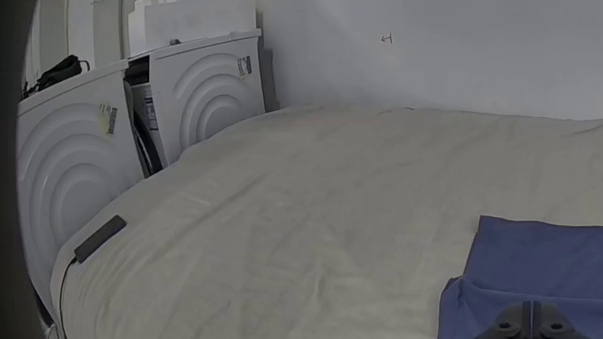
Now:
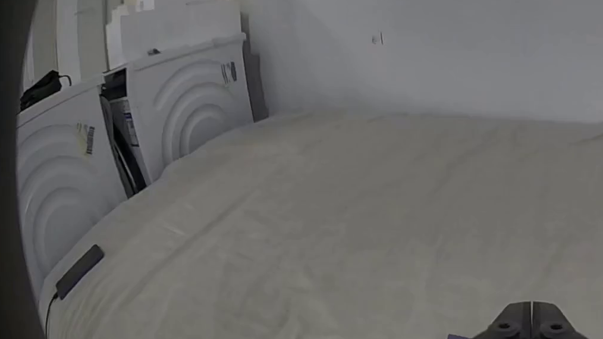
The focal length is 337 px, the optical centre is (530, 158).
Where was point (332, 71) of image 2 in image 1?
[342, 67]
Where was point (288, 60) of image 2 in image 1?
[300, 56]
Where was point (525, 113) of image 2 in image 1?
[522, 109]
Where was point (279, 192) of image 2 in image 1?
[300, 170]
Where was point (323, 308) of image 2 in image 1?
[344, 257]
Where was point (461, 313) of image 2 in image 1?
[463, 259]
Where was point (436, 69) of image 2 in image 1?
[440, 67]
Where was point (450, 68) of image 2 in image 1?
[454, 66]
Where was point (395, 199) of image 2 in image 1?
[405, 175]
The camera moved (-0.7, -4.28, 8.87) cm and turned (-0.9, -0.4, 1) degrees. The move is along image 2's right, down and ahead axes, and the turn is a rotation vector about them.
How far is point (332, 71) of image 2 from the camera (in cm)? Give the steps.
Same point in image 1: (342, 67)
Lens distortion: too large to triangulate
Depth: about 109.6 cm
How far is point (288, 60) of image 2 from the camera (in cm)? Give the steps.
Same point in image 1: (300, 56)
Lens distortion: too large to triangulate
Depth: about 108.4 cm
